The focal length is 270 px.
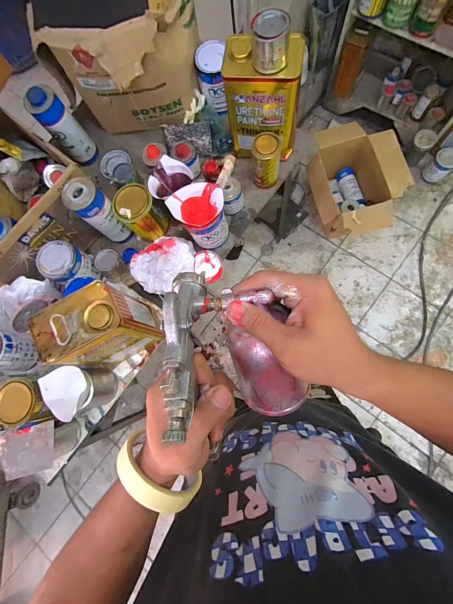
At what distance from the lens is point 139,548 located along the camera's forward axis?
27.1 cm

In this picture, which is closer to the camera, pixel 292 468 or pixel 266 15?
pixel 292 468

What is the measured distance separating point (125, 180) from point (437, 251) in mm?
1509

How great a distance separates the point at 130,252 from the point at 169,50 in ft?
1.689

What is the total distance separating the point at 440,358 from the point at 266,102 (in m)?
1.356

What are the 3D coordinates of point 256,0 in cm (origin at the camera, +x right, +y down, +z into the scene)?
(10.8, -108.7, 100.1)

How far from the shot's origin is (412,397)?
0.220m

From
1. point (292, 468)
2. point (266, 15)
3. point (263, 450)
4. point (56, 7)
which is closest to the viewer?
point (292, 468)

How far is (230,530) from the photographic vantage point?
24.3cm

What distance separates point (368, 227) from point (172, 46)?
97.1 centimetres

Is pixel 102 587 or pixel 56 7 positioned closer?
pixel 102 587

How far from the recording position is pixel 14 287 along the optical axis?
680 mm

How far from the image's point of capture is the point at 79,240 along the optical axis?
79.3 cm

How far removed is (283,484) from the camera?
10.66 inches

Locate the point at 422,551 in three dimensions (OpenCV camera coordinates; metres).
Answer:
(0.141, 0.179, 0.192)

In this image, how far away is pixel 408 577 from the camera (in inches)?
7.03

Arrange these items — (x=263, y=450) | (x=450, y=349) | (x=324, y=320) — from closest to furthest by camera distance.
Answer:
(x=324, y=320)
(x=263, y=450)
(x=450, y=349)

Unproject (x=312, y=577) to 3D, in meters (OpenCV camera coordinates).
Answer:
(0.062, 0.198, 0.192)

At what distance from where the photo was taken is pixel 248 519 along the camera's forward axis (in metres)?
0.248

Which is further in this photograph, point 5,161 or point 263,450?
point 5,161

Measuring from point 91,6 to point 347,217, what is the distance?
1106mm

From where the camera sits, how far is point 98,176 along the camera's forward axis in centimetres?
88.2

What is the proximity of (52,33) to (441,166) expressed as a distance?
166.7cm
